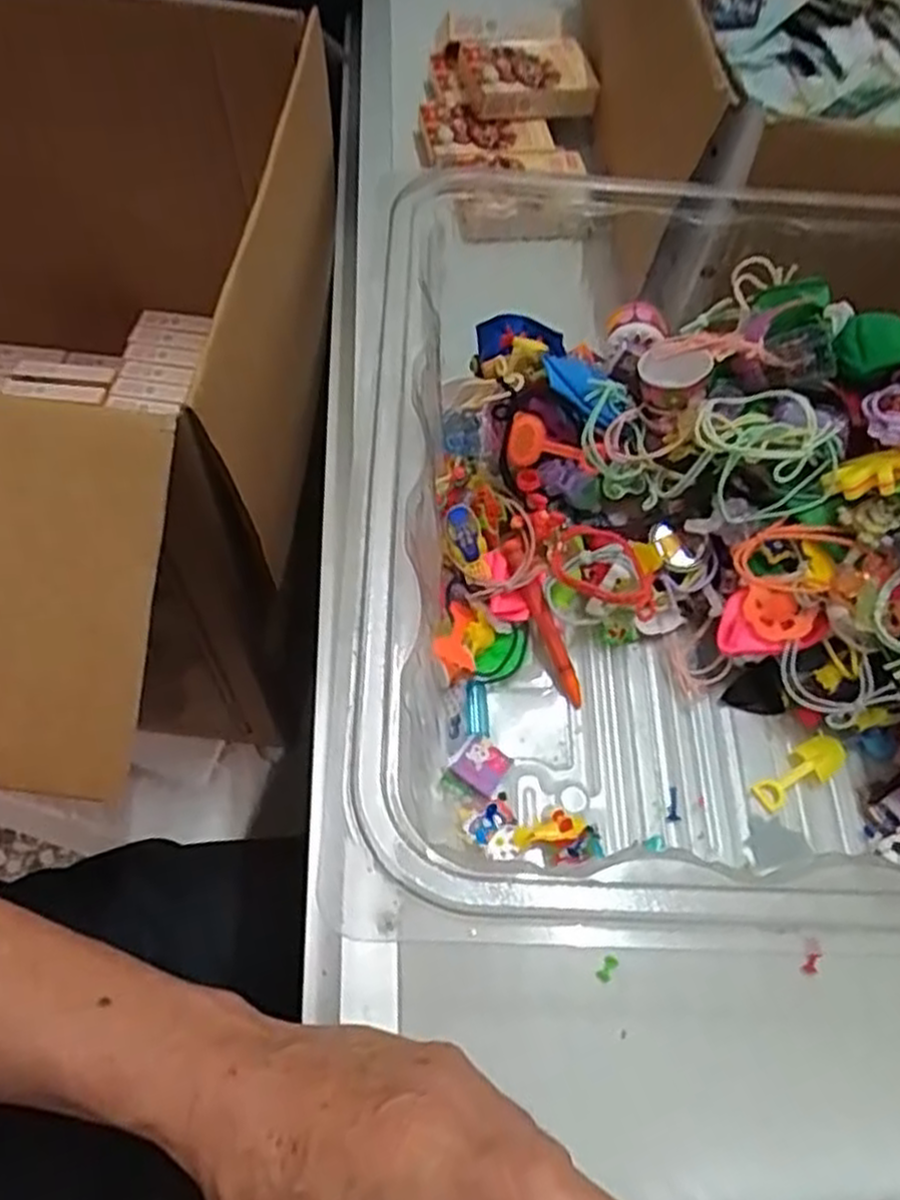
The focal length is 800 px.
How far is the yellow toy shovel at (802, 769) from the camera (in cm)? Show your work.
Opposite edges: (752, 798), (842, 743)
True size ≈ 5.0 cm
Apparent size = √((842 − 752)² + (798 − 743)²) = 105 px
Depth = focal length × true size ÷ apparent size = 800 × 5.0 ÷ 105 = 38.1 cm
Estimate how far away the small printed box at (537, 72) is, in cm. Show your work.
Opposite edges: (459, 81), (595, 74)
True size ≈ 9.8 cm
Apparent size = √((595 − 459)² + (81 − 74)²) = 136 px
Depth = focal length × true size ÷ apparent size = 800 × 9.8 ÷ 136 = 57.6 cm
